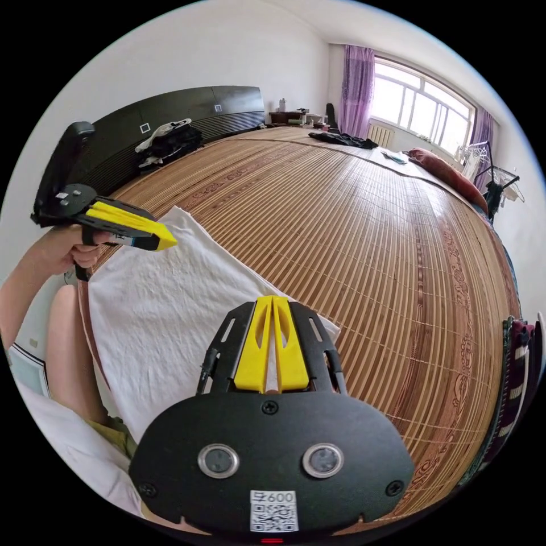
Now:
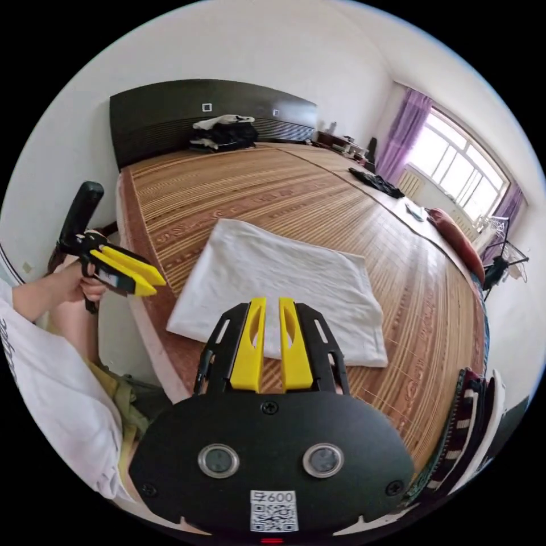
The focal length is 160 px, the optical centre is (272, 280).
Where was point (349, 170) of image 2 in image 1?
[309, 135]
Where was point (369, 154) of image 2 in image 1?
[329, 120]
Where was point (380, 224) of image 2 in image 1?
[359, 174]
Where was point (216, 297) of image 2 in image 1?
[152, 330]
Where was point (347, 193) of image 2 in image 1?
[310, 155]
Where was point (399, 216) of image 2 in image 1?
[378, 162]
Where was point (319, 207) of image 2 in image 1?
[278, 176]
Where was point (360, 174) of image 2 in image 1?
[323, 135]
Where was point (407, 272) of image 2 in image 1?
[411, 218]
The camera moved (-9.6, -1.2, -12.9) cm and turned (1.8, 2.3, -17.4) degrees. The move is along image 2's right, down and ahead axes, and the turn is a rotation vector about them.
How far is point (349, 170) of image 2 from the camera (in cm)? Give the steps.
In image 1: (309, 135)
Lens distortion: too large to triangulate
Depth by eye ≈ 113.6 cm
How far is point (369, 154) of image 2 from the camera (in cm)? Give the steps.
In image 1: (329, 120)
Lens distortion: too large to triangulate
Depth by eye ≈ 297.9 cm
